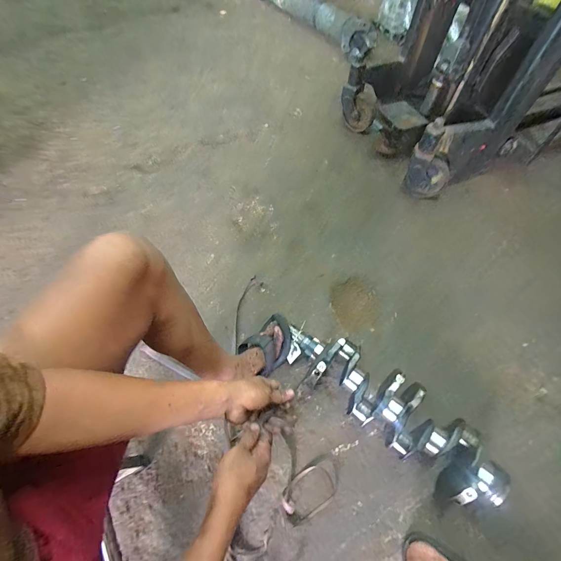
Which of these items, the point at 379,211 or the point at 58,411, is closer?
the point at 58,411

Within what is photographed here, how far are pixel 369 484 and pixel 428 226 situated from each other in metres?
0.85

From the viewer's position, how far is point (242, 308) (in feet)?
2.95

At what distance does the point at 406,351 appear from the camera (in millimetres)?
839

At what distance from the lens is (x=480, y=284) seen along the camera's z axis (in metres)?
0.94

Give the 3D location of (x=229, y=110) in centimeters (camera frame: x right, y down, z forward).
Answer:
(-23.3, -78.1, 134.5)

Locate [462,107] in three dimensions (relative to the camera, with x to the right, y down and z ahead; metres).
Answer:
(0.706, -0.671, 1.133)

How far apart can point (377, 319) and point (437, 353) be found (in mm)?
190

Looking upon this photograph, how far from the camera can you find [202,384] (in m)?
0.42

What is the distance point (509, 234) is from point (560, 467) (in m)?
0.74

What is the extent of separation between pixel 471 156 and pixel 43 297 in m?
1.25

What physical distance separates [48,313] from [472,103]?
1460 millimetres

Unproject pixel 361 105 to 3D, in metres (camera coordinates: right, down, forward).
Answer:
(0.338, -0.727, 1.217)

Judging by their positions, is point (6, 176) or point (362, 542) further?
point (6, 176)

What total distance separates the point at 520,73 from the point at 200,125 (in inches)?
46.36

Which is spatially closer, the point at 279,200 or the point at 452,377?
the point at 452,377

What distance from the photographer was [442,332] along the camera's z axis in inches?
33.97

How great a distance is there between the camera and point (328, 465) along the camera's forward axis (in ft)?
2.27

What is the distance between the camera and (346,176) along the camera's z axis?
1.18m

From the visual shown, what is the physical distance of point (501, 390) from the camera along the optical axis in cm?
77.8

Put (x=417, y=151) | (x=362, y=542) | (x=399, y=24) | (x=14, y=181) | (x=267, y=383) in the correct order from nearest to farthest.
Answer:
(x=267, y=383), (x=362, y=542), (x=417, y=151), (x=14, y=181), (x=399, y=24)

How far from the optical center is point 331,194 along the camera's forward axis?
44.98 inches

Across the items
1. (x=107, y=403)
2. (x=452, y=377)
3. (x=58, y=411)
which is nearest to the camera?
(x=58, y=411)
